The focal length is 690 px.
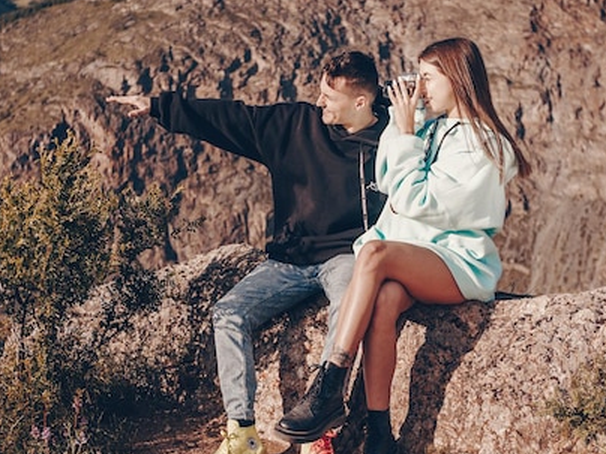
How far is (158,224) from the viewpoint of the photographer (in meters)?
8.11

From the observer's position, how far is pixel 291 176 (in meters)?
6.77

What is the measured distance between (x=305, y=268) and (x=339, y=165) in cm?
105

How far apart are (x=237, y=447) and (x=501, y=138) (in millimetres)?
3341

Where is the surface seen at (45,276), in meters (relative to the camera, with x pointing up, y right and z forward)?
(-0.49, -2.54, 6.80)

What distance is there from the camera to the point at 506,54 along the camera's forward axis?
77318mm

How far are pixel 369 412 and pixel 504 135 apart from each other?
2.54 meters

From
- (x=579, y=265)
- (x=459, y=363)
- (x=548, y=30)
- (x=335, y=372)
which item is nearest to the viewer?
(x=335, y=372)

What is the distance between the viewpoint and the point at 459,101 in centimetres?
571

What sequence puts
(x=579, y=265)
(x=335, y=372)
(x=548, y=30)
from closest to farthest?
(x=335, y=372), (x=579, y=265), (x=548, y=30)

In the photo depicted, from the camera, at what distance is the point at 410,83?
5915 millimetres

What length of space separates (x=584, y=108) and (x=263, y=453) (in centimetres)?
7600

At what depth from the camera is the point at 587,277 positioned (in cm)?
6476

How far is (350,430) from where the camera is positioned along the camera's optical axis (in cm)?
604

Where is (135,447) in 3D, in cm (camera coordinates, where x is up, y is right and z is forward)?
(-208, -158, 658)

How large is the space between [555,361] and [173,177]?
67.1 metres

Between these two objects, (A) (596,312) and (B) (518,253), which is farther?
(B) (518,253)

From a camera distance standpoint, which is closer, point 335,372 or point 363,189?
point 335,372

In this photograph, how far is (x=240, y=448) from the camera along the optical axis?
5.73 m

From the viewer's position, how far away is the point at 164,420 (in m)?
7.14

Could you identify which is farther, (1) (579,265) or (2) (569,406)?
(1) (579,265)

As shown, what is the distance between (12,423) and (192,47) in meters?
76.0

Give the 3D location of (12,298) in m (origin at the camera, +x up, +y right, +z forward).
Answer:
(-0.74, -3.00, 7.10)
